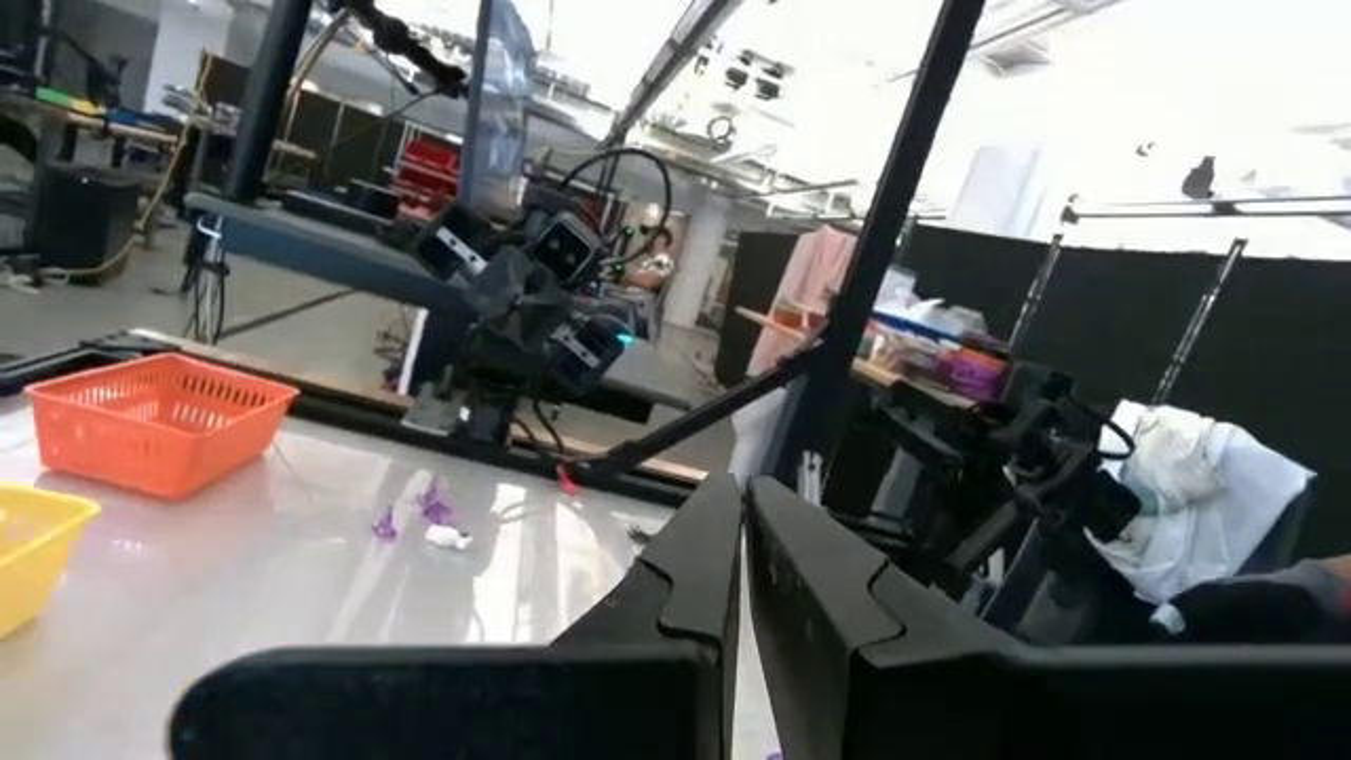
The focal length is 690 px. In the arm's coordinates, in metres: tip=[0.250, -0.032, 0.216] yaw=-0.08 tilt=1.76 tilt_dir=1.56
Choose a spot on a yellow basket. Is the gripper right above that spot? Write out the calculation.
Yellow basket: pixel (45, 516)
Where the gripper would land: below the picture
Offset right in the picture: about -0.284 m
Offset up in the picture: about 0.215 m
Picture right, in the arm's axes = (cos(yaw), sin(yaw)) = (cos(-0.08), sin(-0.08)) = (0.997, -0.080)
Picture up, in the arm's axes = (-sin(yaw), cos(yaw)) = (0.080, 0.997)
Move = offset right * picture right + offset up * picture up = -0.284 * (0.997, -0.080) + 0.215 * (0.080, 0.997) = (-0.266, 0.237) m
Target = tip + move = (0.250, -0.032) + (-0.266, 0.237) = (-0.016, 0.205) m
Distance to move = sqrt((-0.266)^2 + 0.237^2) = 0.356 m
Lined up (within 0.02 m)? 0.356 >= 0.02, so no
